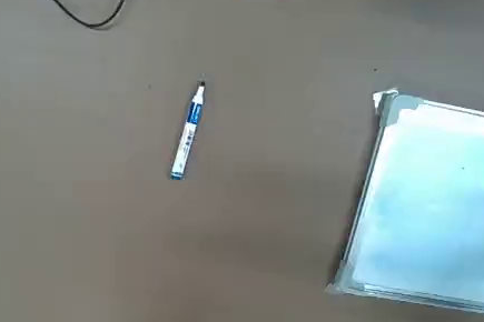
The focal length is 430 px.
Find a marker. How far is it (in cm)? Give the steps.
Pixel: (195, 108)
Endpoints: (175, 179), (203, 81)
Span in the image = sqrt((203 - 175)^2 + (179 - 81)^2) = 102 px
Actual span: about 13.9 cm
Distance from the camera = focal length * actual span / span in the image = 430 * 13.9 / 102 = 58.6 cm
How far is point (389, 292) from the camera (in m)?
0.651
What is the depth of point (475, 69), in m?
0.595
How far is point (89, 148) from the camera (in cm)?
59.8
